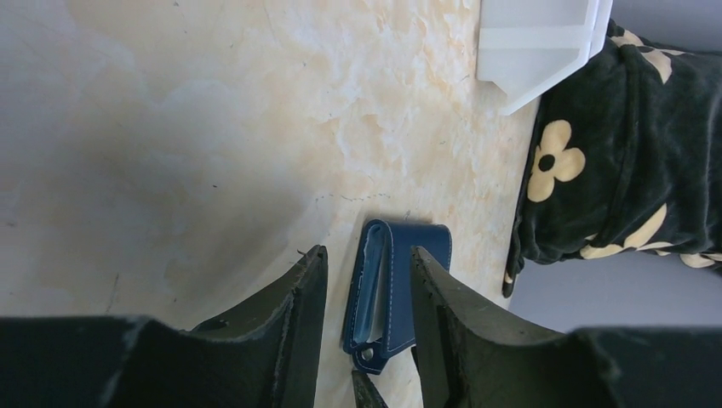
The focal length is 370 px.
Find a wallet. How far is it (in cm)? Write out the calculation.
Pixel: (380, 314)
Edge pixels: (380, 372), (410, 223)
Apparent span = sqrt((410 - 380)^2 + (372 - 223)^2) = 152 px
Real span ≈ 8.9 cm
Distance from the camera = focal length * real span / apparent span = 370 * 8.9 / 152 = 21.7 cm
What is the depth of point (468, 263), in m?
0.410
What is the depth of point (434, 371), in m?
0.088
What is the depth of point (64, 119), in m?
0.083
